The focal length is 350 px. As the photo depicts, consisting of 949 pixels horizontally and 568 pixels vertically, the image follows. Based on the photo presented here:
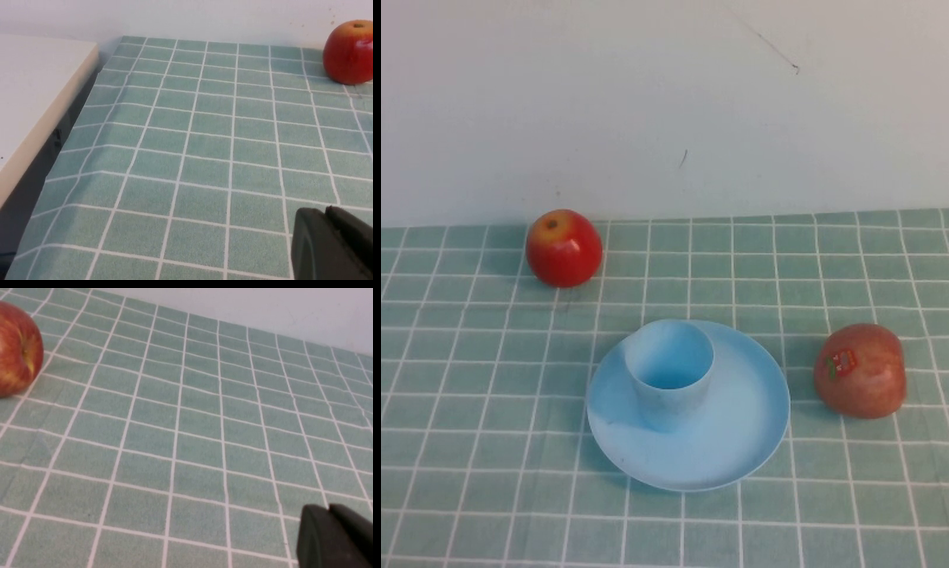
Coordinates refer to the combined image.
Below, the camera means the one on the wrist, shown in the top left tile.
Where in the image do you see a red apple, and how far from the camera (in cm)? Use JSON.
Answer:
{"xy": [351, 52], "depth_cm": 48.0}

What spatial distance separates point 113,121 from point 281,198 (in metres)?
0.21

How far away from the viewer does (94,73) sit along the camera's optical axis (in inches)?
24.44

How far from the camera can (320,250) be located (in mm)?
87

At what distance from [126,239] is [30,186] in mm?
192

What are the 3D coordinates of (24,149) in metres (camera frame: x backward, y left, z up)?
(-0.391, 0.179, -0.006)

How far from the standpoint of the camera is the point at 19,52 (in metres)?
0.56

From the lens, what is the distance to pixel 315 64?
0.56 metres

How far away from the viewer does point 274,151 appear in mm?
394

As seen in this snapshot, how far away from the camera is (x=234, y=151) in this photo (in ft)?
1.29

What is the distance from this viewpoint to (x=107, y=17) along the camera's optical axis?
1.990ft

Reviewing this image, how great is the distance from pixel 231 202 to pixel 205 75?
9.58 inches

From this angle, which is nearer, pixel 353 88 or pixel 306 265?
pixel 306 265

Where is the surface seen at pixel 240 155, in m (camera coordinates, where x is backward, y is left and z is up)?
(-0.387, -0.058, -0.013)

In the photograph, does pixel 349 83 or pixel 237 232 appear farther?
pixel 349 83

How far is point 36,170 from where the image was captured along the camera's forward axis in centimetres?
43.2

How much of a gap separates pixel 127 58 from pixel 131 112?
0.15 metres

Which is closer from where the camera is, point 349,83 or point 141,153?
point 141,153
